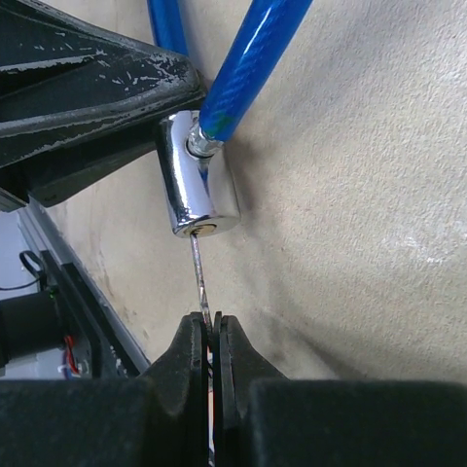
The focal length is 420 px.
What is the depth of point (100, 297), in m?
0.350
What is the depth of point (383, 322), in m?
0.116
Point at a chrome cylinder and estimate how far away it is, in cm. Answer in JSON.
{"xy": [200, 194], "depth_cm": 14.1}
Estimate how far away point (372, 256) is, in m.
0.116
